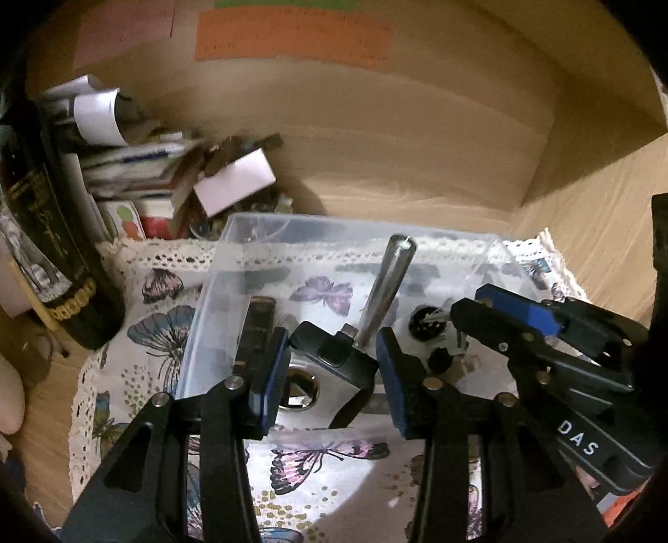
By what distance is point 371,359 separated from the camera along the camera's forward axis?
11.2 cm

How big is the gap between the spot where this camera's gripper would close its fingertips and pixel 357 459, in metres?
0.089

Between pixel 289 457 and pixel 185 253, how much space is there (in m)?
0.182

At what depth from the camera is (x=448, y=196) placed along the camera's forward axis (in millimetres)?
347

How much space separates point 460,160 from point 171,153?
34.2 centimetres

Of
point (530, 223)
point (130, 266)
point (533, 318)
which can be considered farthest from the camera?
point (530, 223)

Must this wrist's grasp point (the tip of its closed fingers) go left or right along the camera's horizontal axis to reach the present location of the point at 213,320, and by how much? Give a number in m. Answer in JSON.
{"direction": "left", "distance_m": 0.067}

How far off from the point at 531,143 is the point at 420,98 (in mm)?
224

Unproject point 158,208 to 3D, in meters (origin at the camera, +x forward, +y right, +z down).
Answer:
(0.169, -0.144, -0.050)

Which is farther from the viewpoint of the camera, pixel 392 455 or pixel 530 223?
pixel 530 223

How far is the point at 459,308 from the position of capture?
0.413 ft

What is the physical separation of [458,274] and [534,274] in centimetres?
16.1

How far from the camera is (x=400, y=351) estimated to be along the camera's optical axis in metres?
0.094

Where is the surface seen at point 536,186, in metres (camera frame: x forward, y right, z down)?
(0.329, 0.355, -0.146)

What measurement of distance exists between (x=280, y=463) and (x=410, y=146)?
34.3 centimetres

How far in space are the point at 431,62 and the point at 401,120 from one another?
8.6cm

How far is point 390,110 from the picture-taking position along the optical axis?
0.817ft

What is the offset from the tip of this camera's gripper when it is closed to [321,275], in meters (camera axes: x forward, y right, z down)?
(0.123, -0.012, -0.029)

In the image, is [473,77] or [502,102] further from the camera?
[502,102]

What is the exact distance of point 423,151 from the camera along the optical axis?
0.291m

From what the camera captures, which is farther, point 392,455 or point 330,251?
point 330,251

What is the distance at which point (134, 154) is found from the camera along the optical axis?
0.452 feet

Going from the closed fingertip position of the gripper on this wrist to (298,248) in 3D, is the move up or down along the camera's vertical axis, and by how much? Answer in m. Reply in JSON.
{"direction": "up", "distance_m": 0.055}

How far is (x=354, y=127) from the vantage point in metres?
0.259

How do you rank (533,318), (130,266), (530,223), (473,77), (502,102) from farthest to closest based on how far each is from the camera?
(530,223)
(502,102)
(473,77)
(130,266)
(533,318)

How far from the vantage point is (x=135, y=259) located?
18.0 cm

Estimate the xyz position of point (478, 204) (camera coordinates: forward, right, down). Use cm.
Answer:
(36.3, 23.6, -10.8)
